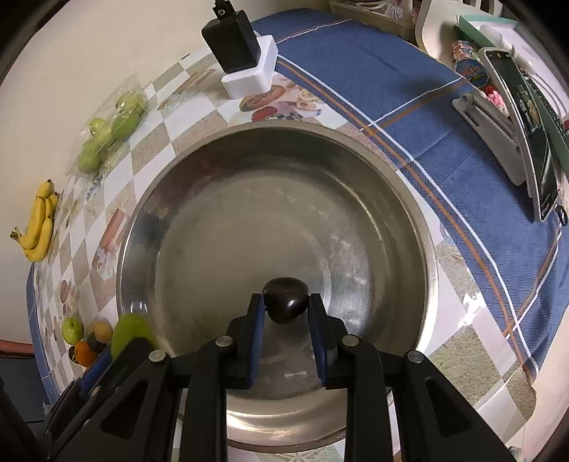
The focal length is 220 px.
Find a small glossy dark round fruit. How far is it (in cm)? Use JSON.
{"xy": [285, 300], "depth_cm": 11.4}
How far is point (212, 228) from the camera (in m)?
0.167
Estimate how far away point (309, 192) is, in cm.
15.2
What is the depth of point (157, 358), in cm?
6.2
